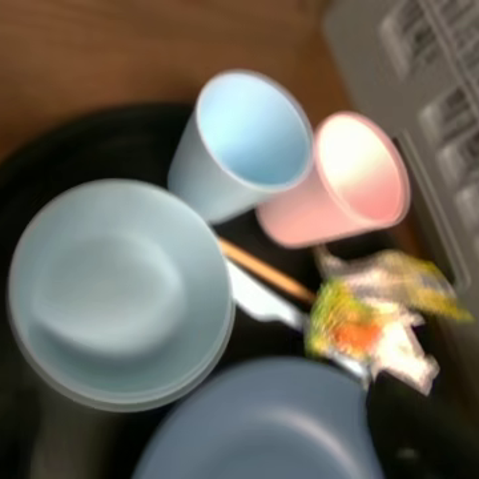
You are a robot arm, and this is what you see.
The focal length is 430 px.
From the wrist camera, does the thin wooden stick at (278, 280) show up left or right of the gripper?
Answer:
right
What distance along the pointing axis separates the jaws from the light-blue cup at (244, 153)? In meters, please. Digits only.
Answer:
0.224
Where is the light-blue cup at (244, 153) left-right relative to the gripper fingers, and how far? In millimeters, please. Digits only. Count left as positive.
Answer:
-28
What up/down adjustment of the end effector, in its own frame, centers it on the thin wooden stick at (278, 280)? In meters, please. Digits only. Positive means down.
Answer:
0.094
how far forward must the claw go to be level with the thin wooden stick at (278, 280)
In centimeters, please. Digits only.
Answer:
20.2
